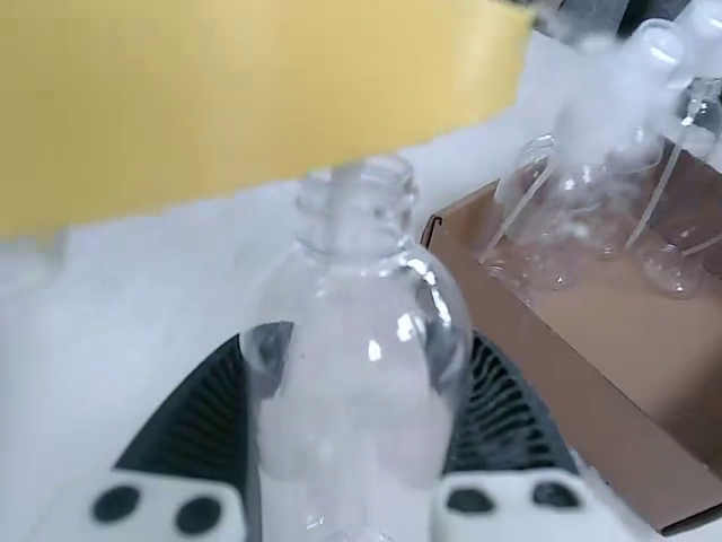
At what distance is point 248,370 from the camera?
0.358 feet

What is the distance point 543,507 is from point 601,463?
178 mm

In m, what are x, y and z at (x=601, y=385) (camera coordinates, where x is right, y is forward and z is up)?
(0.097, 0.214, -0.048)

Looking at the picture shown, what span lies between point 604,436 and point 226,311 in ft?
0.609

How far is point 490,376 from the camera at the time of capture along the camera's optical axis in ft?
0.355

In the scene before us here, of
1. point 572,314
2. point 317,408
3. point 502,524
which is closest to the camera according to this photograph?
point 502,524

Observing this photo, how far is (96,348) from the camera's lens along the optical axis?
0.238 metres

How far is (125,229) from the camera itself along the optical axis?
0.288m

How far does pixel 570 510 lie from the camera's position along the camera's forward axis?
7.2 cm

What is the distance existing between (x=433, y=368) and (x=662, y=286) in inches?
10.37

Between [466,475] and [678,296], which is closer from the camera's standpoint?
[466,475]

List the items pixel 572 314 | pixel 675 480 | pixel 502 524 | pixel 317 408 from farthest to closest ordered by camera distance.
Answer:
1. pixel 572 314
2. pixel 675 480
3. pixel 317 408
4. pixel 502 524

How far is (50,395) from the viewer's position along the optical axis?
221 mm

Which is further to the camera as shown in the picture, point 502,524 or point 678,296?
point 678,296

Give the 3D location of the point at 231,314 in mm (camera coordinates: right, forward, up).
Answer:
(-70, 257, -22)

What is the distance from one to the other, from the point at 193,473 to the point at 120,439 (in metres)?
0.155

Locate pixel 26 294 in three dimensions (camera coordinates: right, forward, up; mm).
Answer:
(-171, 254, -11)

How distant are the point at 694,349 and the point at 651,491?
0.101m

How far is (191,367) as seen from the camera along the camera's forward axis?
0.236 meters

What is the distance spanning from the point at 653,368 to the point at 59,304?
0.996 ft

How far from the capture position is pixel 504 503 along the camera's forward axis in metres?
0.074

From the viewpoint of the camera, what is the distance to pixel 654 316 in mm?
292

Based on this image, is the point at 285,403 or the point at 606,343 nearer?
the point at 285,403
